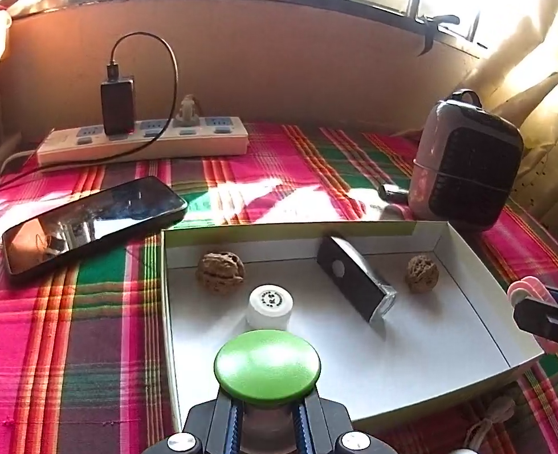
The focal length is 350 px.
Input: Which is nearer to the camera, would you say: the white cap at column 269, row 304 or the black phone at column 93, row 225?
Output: The white cap is nearer the lens.
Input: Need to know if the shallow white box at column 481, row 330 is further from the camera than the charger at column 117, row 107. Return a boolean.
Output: false
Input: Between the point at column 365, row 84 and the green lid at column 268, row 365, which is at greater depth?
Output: Farther: the point at column 365, row 84
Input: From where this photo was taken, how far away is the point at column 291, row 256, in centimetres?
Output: 26.5 cm.
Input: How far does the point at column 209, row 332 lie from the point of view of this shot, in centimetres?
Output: Approximately 20.3 cm.
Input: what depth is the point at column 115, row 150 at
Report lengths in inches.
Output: That's 14.4 in.
